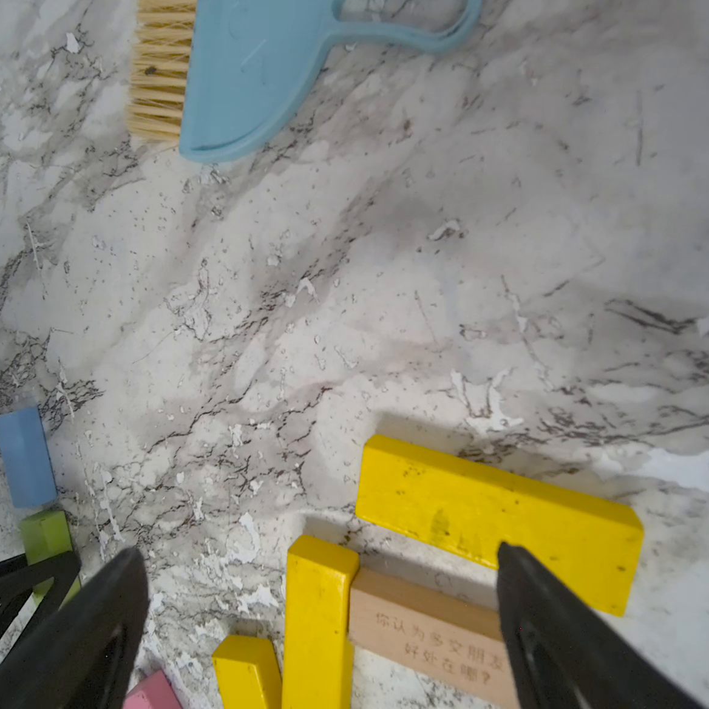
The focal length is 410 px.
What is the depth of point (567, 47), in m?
0.131
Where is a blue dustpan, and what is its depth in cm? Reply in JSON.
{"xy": [269, 27], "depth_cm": 17.1}
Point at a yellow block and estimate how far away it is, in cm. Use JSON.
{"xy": [451, 502], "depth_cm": 14.9}
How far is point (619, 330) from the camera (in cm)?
13.3
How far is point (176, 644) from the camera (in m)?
0.243
